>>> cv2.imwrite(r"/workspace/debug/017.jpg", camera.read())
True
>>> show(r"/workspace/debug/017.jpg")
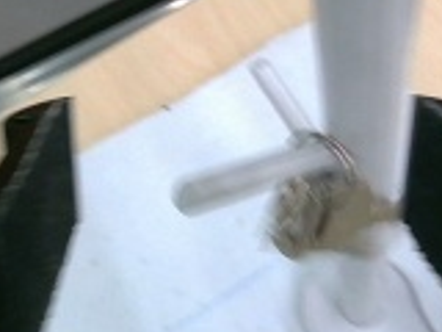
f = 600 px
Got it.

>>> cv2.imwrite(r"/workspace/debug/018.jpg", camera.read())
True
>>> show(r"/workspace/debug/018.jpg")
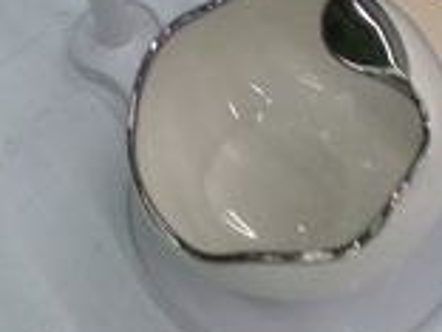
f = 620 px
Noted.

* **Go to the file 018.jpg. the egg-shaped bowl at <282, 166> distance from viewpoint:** 32 cm
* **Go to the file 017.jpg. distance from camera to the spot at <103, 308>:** 35 cm
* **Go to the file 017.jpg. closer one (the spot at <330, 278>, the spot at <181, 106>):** the spot at <330, 278>
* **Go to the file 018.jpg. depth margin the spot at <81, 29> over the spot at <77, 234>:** 5 cm
